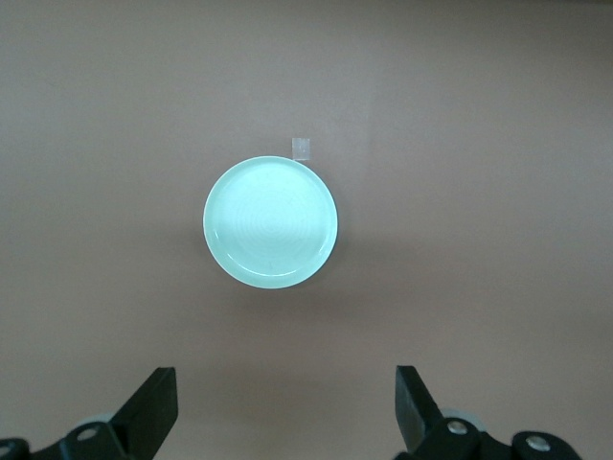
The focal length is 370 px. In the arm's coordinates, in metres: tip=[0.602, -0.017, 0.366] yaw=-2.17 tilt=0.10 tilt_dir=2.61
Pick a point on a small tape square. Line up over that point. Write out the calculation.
Small tape square: pixel (302, 149)
Spot straight below the gripper: (300, 229)
Gap right in the picture ≈ 0.005 m
Gap up in the picture ≈ 0.112 m
Picture right, in the arm's axes = (cos(yaw), sin(yaw)) = (cos(-2.17), sin(-2.17)) = (-0.564, -0.826)
Picture up, in the arm's axes = (-sin(yaw), cos(yaw)) = (0.826, -0.564)
Move = gap right × picture right + gap up × picture up = 0.005 × (-0.564, -0.826) + 0.112 × (0.826, -0.564) = (0.090, -0.067) m
Goal = tip + move = (0.602, -0.017) + (0.090, -0.067) = (0.692, -0.084) m
Length of the move = √(0.090² + (-0.067)²) = 0.112 m
Lined up before the move (within 0.02 m)? 0.112 ≥ 0.02, so no
